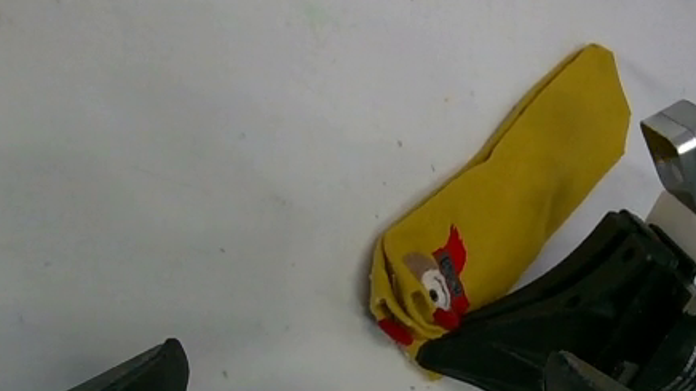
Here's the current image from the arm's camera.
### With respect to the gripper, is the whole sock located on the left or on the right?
Right.

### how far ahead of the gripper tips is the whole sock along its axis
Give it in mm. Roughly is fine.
193 mm.

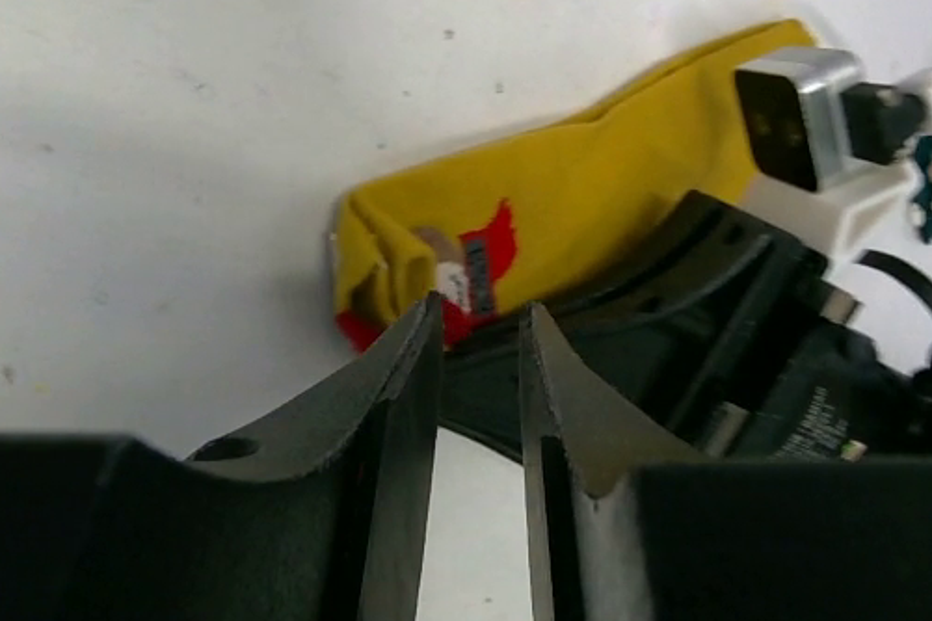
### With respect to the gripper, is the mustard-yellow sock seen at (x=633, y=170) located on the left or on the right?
Right.

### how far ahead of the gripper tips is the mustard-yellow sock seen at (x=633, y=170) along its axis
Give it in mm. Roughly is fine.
112 mm.

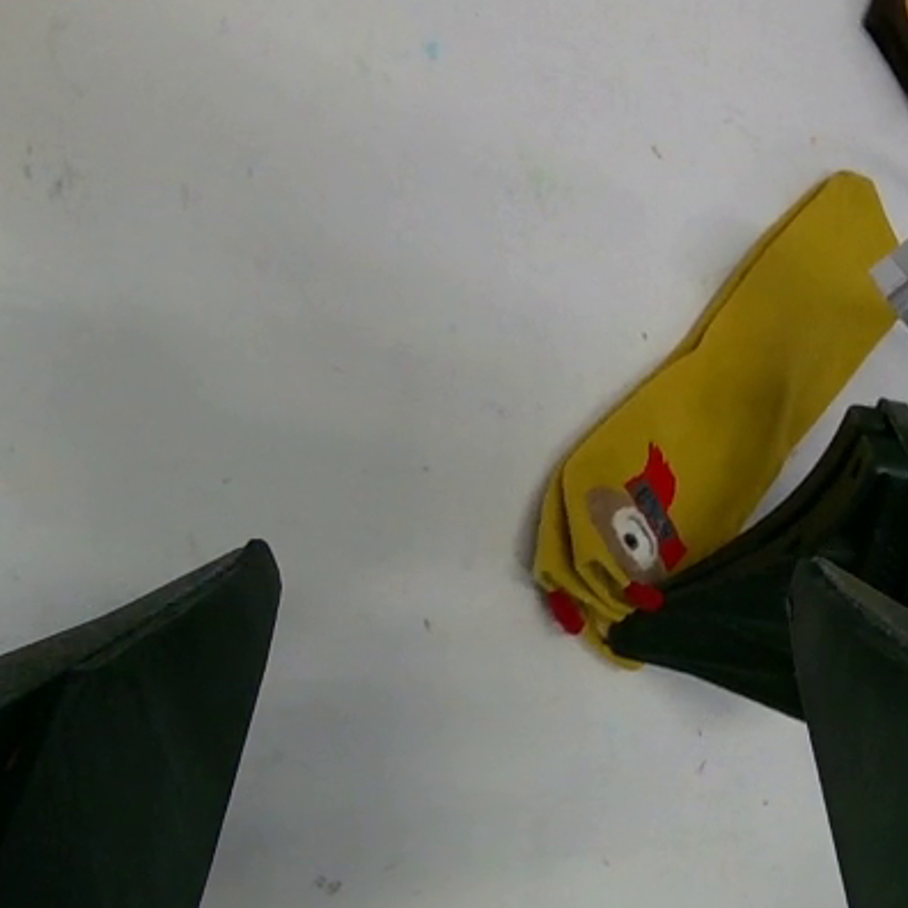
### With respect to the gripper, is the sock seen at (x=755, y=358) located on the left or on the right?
Right.

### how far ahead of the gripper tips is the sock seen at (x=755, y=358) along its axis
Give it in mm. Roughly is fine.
199 mm.

